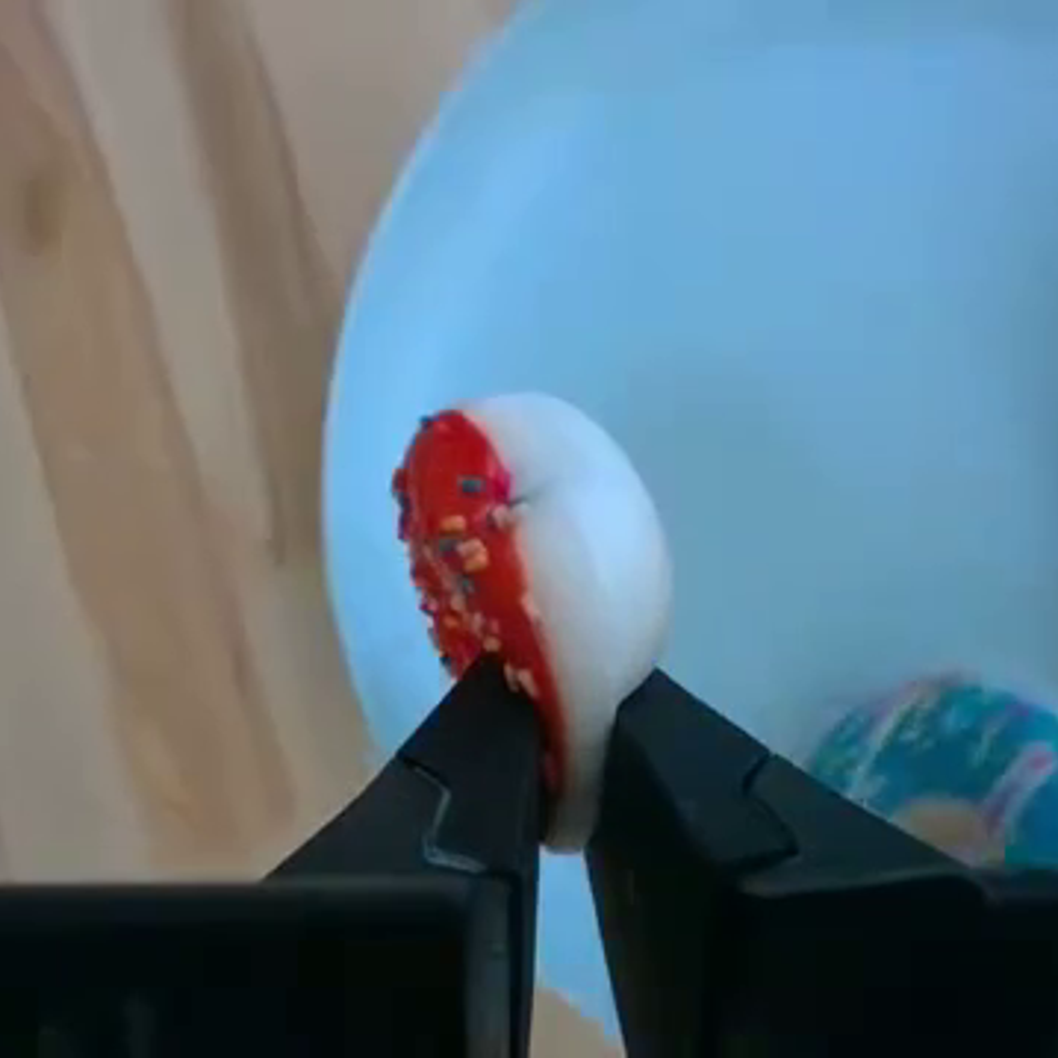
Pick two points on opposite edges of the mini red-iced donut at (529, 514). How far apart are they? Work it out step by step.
Actual size ≈ 3.7 cm
Edges: (485, 399), (603, 754)
Apparent size = √((603 − 485)² + (754 − 399)²) = 374 px
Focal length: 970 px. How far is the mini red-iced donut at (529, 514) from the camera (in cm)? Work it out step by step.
Depth = focal length × actual size / apparent size = 970 × 3.7 / 374 = 9.6 cm
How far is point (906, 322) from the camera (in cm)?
14.0
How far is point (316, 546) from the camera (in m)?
0.186
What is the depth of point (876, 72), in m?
0.141
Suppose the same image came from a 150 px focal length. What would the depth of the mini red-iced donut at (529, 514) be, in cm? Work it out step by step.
Depth = focal length × actual size / apparent size = 150 × 3.7 / 374 = 1.5 cm
